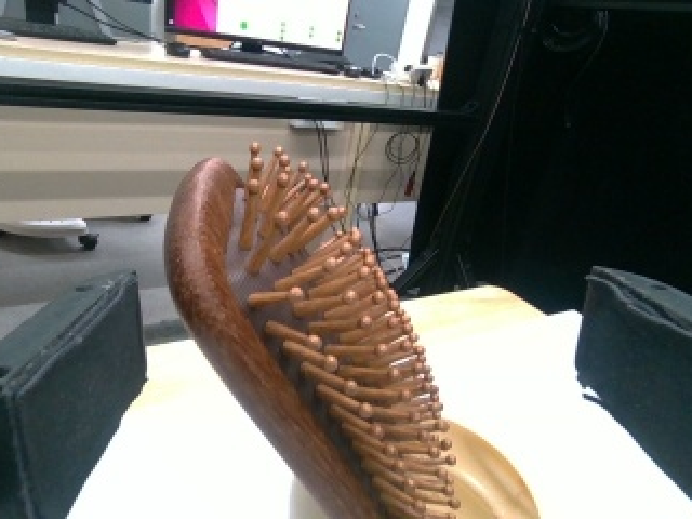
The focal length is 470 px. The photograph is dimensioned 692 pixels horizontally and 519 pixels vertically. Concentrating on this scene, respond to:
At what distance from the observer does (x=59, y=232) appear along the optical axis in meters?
1.603

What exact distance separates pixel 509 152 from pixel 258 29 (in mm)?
887

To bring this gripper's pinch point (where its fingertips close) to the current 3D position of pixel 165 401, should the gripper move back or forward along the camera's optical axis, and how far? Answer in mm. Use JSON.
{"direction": "forward", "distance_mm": 205}

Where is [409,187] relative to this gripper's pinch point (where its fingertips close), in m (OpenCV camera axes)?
(0.226, -0.270, 1.614)

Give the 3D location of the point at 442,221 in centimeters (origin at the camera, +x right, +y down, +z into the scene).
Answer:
(29.0, -11.6, 145.8)

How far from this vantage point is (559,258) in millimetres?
1437

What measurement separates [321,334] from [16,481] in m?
0.057

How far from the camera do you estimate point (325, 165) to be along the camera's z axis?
1.497m

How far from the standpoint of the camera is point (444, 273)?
4.975 feet

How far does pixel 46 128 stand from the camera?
1061mm

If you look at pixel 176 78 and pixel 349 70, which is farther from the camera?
pixel 349 70

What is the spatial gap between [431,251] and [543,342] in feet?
3.397

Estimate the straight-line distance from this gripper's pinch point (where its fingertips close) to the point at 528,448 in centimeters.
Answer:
29.3

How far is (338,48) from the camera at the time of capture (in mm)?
1662

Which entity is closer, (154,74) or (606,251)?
(154,74)

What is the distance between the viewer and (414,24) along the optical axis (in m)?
4.767

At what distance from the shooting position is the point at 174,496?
0.834ft

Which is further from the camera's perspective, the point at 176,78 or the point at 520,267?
the point at 520,267

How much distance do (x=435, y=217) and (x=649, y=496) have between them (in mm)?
1206

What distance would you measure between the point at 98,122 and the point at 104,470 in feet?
3.561

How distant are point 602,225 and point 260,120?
985mm

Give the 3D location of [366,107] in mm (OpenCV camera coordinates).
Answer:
(47, -366, 1128)

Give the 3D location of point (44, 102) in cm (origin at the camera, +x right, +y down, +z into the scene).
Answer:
(-52.9, -27.6, 77.5)

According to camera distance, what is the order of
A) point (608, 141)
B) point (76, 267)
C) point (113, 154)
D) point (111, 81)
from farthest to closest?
1. point (76, 267)
2. point (608, 141)
3. point (113, 154)
4. point (111, 81)

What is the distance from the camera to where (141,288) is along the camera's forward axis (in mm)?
1523

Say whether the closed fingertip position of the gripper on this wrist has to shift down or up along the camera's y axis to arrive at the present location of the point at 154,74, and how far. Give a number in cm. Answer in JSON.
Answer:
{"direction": "up", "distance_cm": 45.0}

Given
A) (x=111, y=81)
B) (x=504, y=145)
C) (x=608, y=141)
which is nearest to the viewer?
(x=111, y=81)
